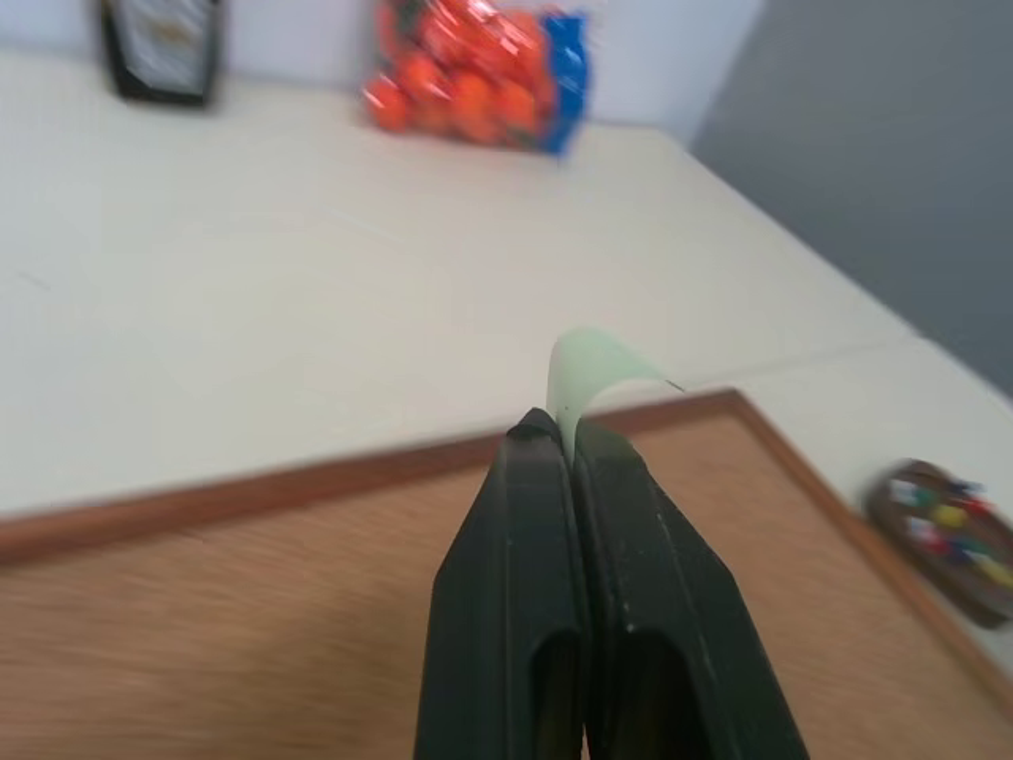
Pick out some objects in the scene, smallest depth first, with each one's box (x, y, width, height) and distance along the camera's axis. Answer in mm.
1. framed cork board: [0, 391, 1013, 369]; 196 mm
2. wooden bowl: [866, 461, 147, 168]; 304 mm
3. colorful push pin: [972, 553, 41, 36]; 320 mm
4. colorful push pin: [947, 538, 25, 27]; 323 mm
5. colorful push pin: [932, 504, 35, 25]; 342 mm
6. colorful push pin: [890, 478, 30, 29]; 347 mm
7. colorful push pin: [964, 497, 28, 19]; 356 mm
8. colorful push pin: [948, 480, 32, 19]; 365 mm
9. black bottle: [100, 0, 123, 108]; 414 mm
10. bag of red tomatoes: [364, 0, 225, 155]; 520 mm

